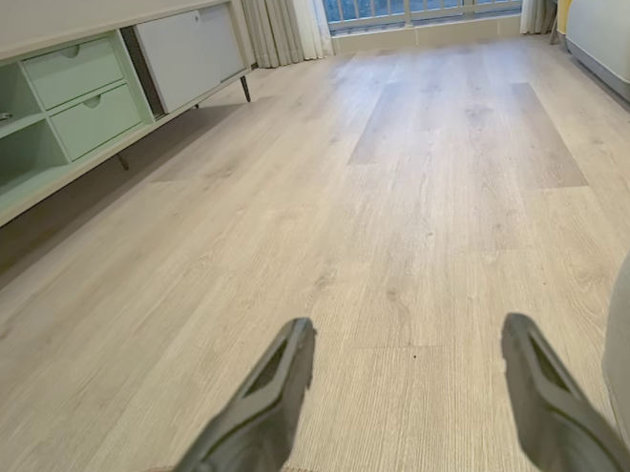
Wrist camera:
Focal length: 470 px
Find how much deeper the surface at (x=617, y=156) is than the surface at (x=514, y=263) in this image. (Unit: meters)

Approximately 0.33 m

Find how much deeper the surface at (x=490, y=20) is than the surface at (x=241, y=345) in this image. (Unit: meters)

Approximately 2.51 m

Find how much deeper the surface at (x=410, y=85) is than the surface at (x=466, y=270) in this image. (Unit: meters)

Approximately 1.55 m

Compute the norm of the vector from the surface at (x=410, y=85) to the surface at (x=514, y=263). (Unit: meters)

Approximately 1.81 m

